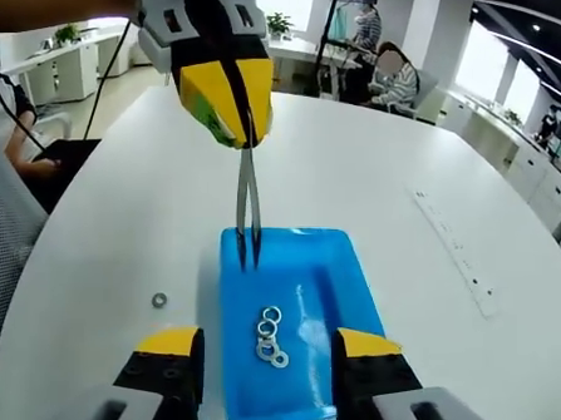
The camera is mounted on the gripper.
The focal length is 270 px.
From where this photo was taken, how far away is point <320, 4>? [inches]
124.0 inches.
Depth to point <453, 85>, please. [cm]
353.9 centimetres.
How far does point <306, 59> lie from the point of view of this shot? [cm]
191.6 centimetres.
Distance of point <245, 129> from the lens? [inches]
4.9 inches.
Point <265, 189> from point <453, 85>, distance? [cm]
488.8 centimetres.
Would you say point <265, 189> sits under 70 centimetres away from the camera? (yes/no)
Yes.
